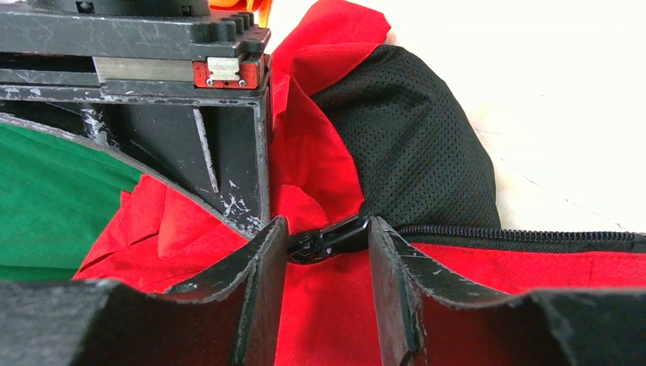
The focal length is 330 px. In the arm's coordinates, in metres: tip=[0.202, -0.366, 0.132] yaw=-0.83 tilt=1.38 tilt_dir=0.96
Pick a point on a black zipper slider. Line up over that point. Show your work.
Black zipper slider: pixel (327, 238)
Spot straight below the gripper: (328, 225)
Gap right in the picture ≈ -0.001 m
Gap up in the picture ≈ -0.006 m
Picture right, in the arm's axes = (cos(yaw), sin(yaw)) = (cos(-0.83), sin(-0.83)) = (0.675, -0.738)
Picture up, in the arm's axes = (-sin(yaw), cos(yaw)) = (0.738, 0.675)
Move = gap right × picture right + gap up × picture up = -0.001 × (0.675, -0.738) + (-0.006) × (0.738, 0.675) = (-0.005, -0.003) m
Target = tip + move = (0.202, -0.366) + (-0.005, -0.003) = (0.197, -0.369) m
Length of the move = √((-0.005)² + (-0.003)²) = 0.006 m
Lined up already (within 0.02 m)? 0.006 < 0.02, so yes
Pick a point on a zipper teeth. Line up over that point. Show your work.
Zipper teeth: pixel (518, 235)
Spot straight below the gripper: (328, 225)
Gap right in the picture ≈ 0.066 m
Gap up in the picture ≈ -0.011 m
Picture right, in the arm's axes = (cos(yaw), sin(yaw)) = (cos(-0.83), sin(-0.83)) = (0.675, -0.738)
Picture up, in the arm's axes = (-sin(yaw), cos(yaw)) = (0.738, 0.675)
Move = gap right × picture right + gap up × picture up = 0.066 × (0.675, -0.738) + (-0.011) × (0.738, 0.675) = (0.036, -0.056) m
Target = tip + move = (0.202, -0.366) + (0.036, -0.056) = (0.238, -0.422) m
Length of the move = √(0.036² + (-0.056)²) = 0.067 m
Lined up already (within 0.02 m)? 0.067 ≥ 0.02, so no
